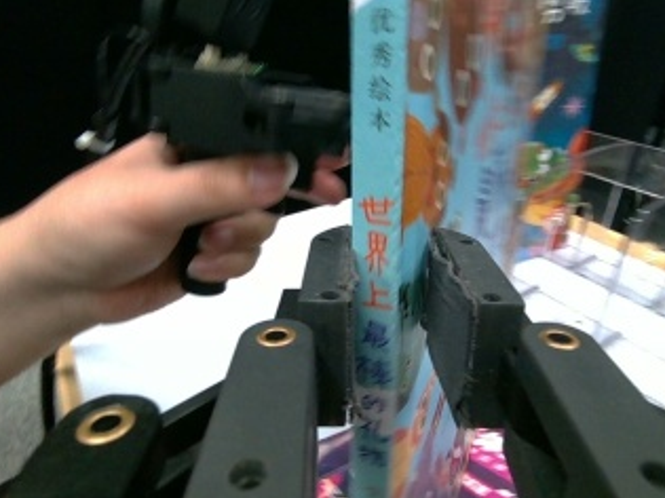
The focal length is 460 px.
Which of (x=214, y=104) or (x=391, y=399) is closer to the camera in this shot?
(x=391, y=399)

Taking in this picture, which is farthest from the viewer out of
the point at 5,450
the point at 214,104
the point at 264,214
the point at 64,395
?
the point at 5,450

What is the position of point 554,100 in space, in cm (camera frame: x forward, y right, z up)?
(40.0, 19.8, 13.3)

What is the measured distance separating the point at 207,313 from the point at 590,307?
33.6cm

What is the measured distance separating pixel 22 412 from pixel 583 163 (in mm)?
1388

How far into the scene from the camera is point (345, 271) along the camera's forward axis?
84 millimetres

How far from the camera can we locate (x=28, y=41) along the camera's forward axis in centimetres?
50.6

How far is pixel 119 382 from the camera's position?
0.342 meters

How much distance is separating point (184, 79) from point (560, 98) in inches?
14.03

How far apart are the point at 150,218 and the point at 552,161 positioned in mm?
374

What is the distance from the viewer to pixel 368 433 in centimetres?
10.0

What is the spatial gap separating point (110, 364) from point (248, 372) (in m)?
0.344

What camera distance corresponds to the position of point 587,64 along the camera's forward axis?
0.399m

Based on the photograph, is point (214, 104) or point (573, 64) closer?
point (214, 104)

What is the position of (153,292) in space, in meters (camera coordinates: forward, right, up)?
(0.226, -0.087, -0.021)

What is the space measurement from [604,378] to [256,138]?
0.431ft

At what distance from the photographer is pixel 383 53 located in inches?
3.05

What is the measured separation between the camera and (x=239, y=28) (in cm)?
21.3

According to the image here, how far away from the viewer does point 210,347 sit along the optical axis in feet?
1.215

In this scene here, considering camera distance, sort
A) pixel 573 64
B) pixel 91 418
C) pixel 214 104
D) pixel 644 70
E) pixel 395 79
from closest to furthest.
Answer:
pixel 91 418, pixel 395 79, pixel 214 104, pixel 573 64, pixel 644 70

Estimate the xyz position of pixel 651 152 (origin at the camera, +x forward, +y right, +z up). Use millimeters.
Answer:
(381, 276, 83)

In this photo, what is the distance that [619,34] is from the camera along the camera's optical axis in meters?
1.323

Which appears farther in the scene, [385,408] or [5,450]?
[5,450]
